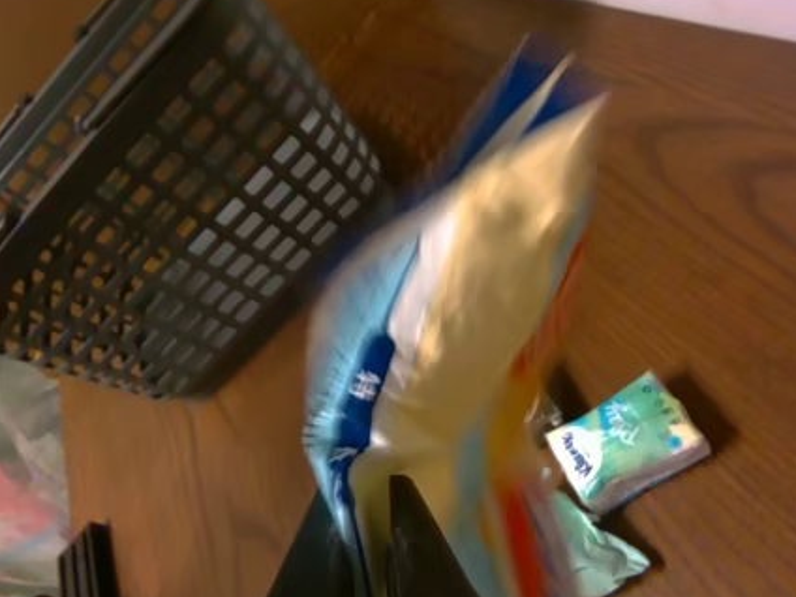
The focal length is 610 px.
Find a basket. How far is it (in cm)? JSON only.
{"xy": [166, 190], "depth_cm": 47.9}
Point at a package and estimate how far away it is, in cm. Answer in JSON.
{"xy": [633, 442], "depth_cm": 33.1}
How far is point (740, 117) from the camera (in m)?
0.417
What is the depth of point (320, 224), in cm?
56.9
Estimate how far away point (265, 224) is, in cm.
54.1
